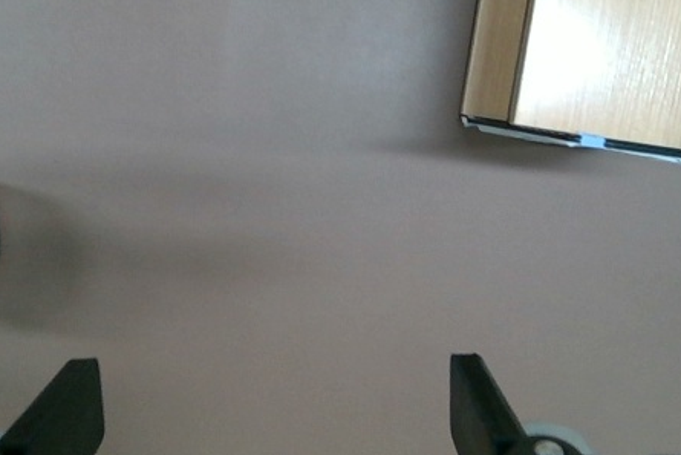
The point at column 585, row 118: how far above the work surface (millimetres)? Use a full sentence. Relative to the work surface, the height of the point at column 585, row 118 is 156 mm.
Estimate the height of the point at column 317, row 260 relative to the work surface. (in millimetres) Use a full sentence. Relative to the work surface, the height of the point at column 317, row 260 is 0 mm.
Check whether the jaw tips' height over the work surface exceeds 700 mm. No.
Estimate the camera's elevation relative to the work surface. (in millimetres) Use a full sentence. The camera is 611 mm above the work surface.
